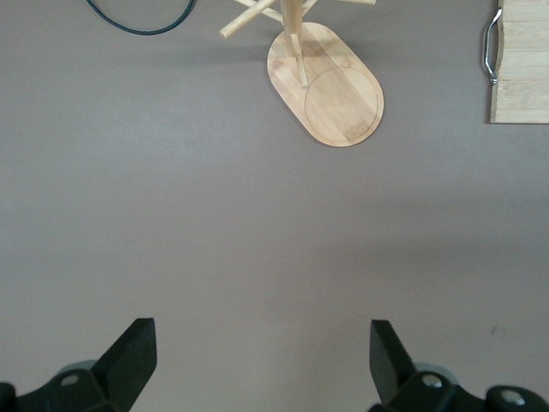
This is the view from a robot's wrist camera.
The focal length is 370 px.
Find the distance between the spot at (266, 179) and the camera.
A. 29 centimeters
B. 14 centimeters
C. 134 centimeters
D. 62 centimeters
D
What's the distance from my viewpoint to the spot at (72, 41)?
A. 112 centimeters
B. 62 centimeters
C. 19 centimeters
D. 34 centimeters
B
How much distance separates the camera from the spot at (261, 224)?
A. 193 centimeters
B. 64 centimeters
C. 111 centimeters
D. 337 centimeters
B
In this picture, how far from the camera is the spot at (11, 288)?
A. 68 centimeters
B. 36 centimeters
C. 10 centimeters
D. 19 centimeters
A
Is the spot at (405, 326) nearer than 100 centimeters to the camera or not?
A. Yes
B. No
A
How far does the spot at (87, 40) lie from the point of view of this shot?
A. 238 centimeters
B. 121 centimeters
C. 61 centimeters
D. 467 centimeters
C
